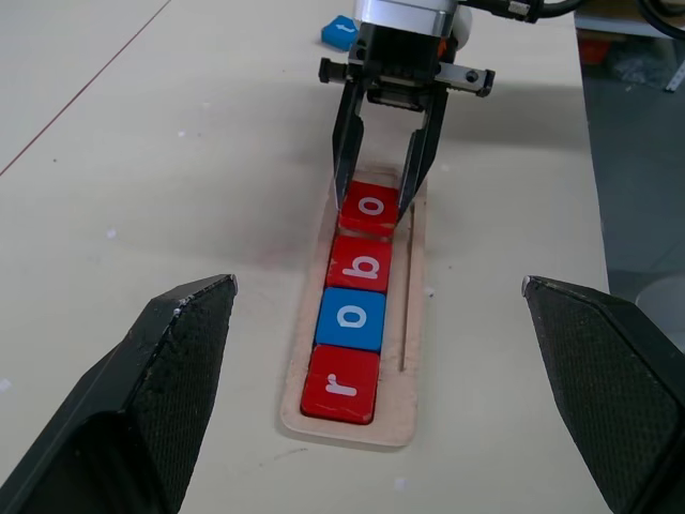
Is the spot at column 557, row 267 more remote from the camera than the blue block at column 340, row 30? No
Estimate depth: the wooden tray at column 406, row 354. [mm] 196
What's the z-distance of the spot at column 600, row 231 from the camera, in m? 0.240
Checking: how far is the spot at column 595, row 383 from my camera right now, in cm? 7.5
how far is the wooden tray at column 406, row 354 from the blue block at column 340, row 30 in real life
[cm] 27.6
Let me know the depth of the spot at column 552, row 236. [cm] 23.7
